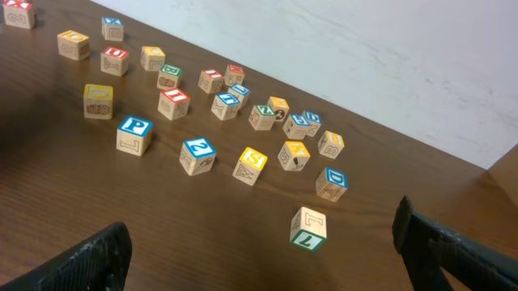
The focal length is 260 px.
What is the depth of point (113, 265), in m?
0.083
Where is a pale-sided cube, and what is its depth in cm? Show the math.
Pixel: (308, 231)
Edges: (302, 247), (316, 211)
Span in pixels = √((316 − 302)² + (247 − 211)²) = 39 px
Real span ≈ 4.2 cm
Depth = focal length × real span / span in pixels = 260 × 4.2 / 39 = 28.0 cm
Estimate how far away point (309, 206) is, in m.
0.338
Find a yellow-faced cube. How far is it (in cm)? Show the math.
Pixel: (252, 160)
Edges: (242, 180), (257, 151)
Span in pixels = √((257 − 242)² + (180 − 151)²) = 33 px
Real span ≈ 4.1 cm
Depth = focal length × real span / span in pixels = 260 × 4.1 / 33 = 32.3 cm
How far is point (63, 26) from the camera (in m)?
0.457
